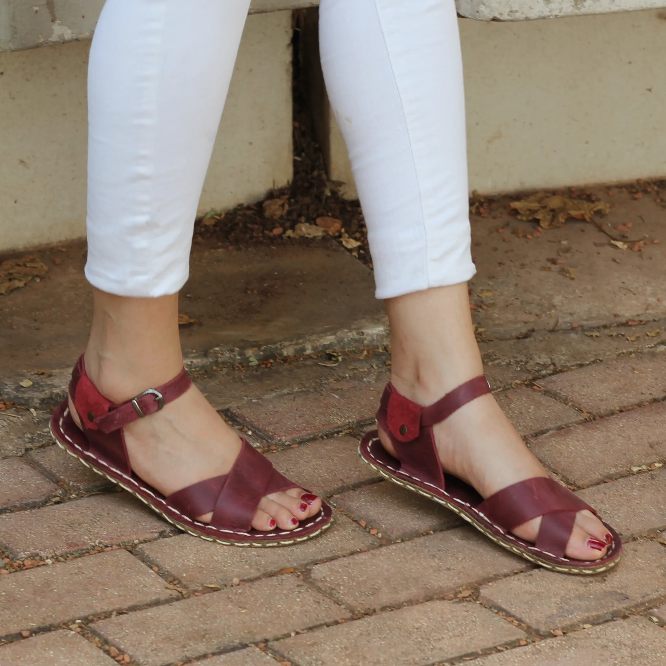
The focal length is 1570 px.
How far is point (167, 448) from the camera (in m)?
1.25
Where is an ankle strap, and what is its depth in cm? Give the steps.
Location: (125, 411)
Edge pixels: (74, 405), (190, 385)
Apparent size = √((190 - 74)² + (405 - 385)²) = 118 px
Physical size ≈ 9.4 cm
Distance from the camera = focal length × physical size / apparent size = 1570 × 9.4 / 118 = 125.1 cm
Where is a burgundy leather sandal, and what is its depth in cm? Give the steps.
Location: (192, 498)
Edge pixels: (60, 404), (310, 538)
Apparent size = √((310 - 60)² + (538 - 404)²) = 284 px
Physical size ≈ 22.7 cm
Distance from the camera = focal length × physical size / apparent size = 1570 × 22.7 / 284 = 125.5 cm
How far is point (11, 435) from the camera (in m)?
1.41
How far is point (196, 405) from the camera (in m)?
1.27
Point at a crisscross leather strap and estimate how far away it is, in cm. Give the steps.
Location: (233, 492)
Edge pixels: (181, 512), (278, 472)
Apparent size = √((278 - 181)² + (512 - 472)²) = 105 px
Physical size ≈ 8.4 cm
Distance from the camera = focal length × physical size / apparent size = 1570 × 8.4 / 105 = 125.6 cm
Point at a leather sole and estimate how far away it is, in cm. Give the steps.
Location: (184, 528)
Edge pixels: (50, 432), (308, 540)
Apparent size = √((308 - 50)² + (540 - 432)²) = 280 px
Physical size ≈ 22.3 cm
Distance from the camera = focal length × physical size / apparent size = 1570 × 22.3 / 280 = 125.0 cm
